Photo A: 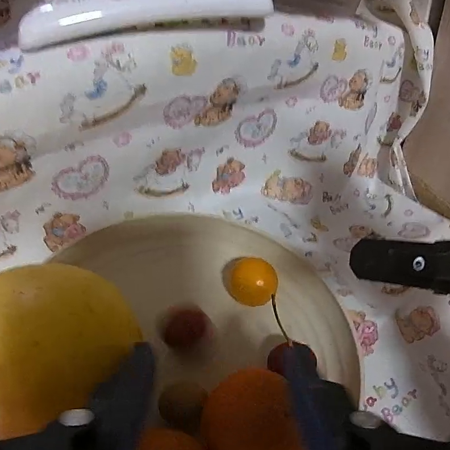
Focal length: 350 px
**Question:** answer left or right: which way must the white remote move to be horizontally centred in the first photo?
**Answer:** Right.

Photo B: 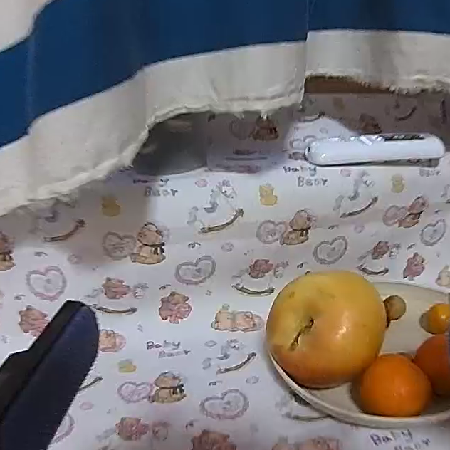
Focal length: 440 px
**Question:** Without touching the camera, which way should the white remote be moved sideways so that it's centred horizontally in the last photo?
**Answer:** Left.

